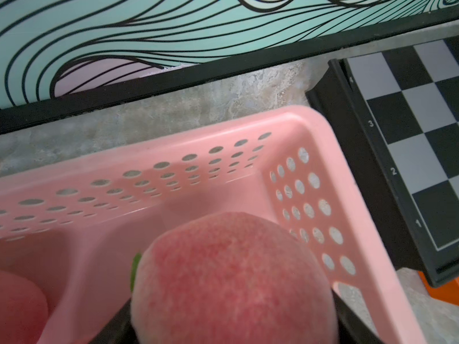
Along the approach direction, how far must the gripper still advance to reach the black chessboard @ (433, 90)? 12.8 cm
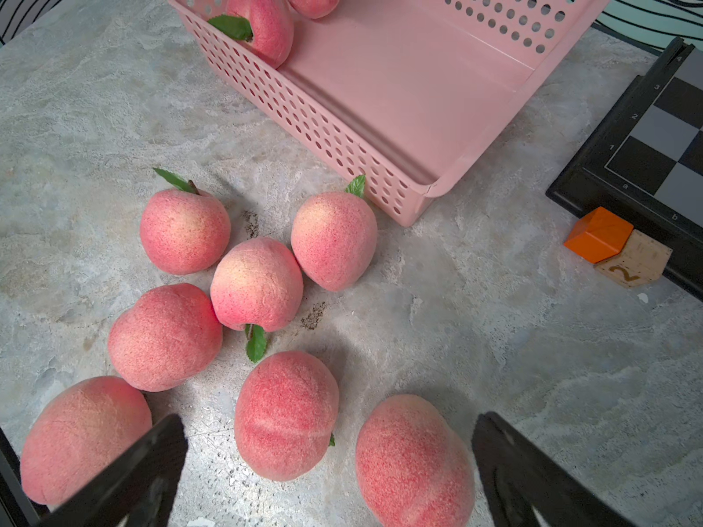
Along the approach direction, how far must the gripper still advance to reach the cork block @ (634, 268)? 15.0 cm
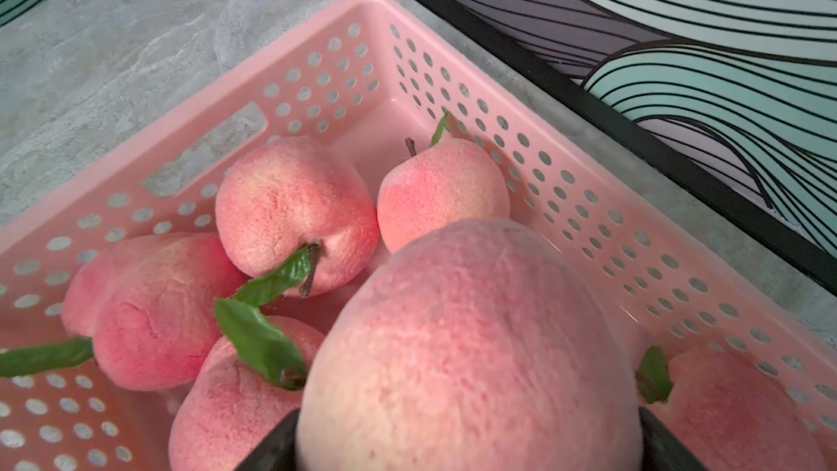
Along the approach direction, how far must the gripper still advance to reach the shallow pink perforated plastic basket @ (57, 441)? 4.4 cm
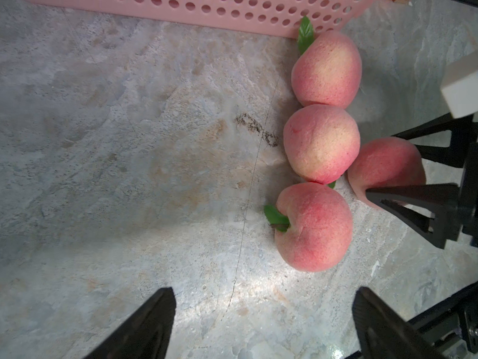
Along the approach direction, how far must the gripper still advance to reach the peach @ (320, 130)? 12.2 cm
